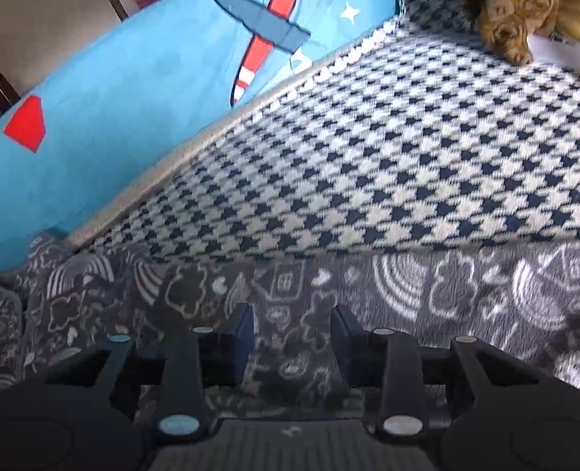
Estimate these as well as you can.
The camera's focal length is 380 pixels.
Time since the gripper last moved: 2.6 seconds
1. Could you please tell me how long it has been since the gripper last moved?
It has been 2.6 seconds since the gripper last moved.
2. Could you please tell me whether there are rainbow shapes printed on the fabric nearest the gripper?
Yes, there are rainbow shapes printed on that fabric.
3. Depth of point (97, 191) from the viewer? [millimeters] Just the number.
400
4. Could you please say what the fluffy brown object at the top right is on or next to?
It is at the far edge of the black and white houndstooth cover.
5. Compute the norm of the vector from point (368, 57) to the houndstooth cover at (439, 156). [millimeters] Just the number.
219
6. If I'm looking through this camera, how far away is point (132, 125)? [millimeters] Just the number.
394
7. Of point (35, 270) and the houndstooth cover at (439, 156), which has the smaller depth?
houndstooth cover at (439, 156)
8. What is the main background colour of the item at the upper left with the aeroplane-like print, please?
Light blue
